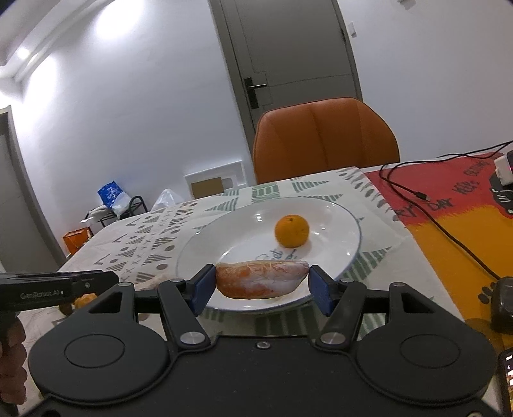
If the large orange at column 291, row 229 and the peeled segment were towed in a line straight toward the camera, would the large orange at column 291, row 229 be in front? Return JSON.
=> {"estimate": "no"}
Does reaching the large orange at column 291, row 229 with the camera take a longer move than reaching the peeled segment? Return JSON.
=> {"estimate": "yes"}
